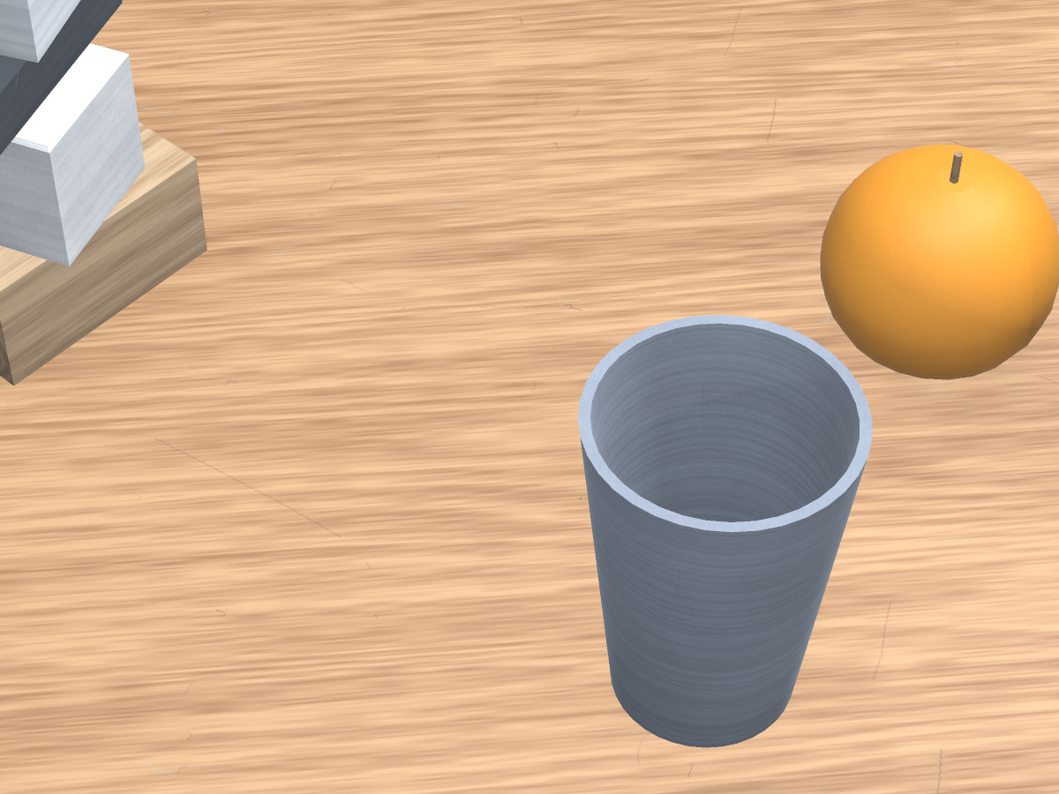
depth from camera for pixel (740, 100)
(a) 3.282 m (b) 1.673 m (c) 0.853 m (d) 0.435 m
c
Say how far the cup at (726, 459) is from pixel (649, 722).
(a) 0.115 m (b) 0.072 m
b
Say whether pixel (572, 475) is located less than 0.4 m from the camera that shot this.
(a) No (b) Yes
a
